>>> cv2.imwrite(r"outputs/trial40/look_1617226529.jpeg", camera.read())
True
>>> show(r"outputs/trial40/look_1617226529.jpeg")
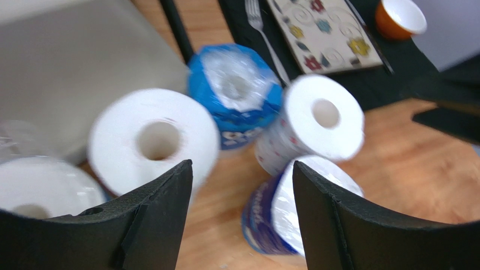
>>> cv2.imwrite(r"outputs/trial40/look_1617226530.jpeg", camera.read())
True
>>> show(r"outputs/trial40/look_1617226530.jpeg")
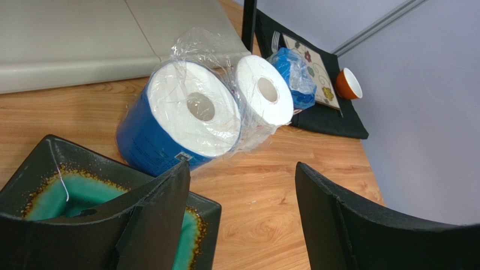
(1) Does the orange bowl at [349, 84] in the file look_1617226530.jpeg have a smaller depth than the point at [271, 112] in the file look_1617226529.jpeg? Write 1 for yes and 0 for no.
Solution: 0
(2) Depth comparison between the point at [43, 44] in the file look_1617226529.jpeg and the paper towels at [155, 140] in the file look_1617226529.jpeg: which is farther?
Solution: The point at [43, 44] in the file look_1617226529.jpeg.
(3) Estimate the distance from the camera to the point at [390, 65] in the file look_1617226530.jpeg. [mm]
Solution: 826 mm.
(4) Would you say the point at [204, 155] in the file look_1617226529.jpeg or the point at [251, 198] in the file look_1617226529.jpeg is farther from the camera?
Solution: The point at [251, 198] in the file look_1617226529.jpeg.
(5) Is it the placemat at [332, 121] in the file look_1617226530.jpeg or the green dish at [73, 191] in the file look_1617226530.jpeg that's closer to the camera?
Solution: The green dish.
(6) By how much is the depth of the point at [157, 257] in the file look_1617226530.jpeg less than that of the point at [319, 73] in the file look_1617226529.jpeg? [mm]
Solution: 350 mm.
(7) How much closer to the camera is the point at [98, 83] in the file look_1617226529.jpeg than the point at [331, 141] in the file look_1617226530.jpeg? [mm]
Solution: 361 mm.
